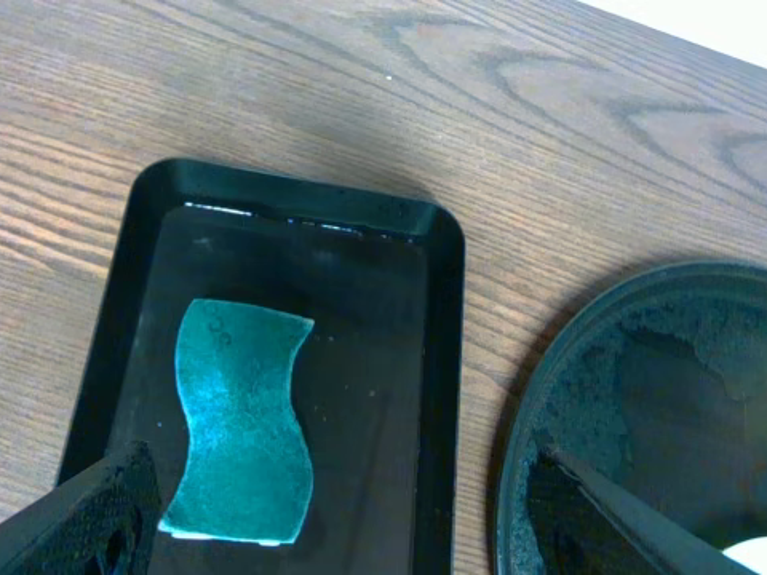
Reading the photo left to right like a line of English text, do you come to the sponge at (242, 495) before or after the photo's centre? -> Before
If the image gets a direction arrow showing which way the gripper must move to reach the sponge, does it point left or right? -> Left
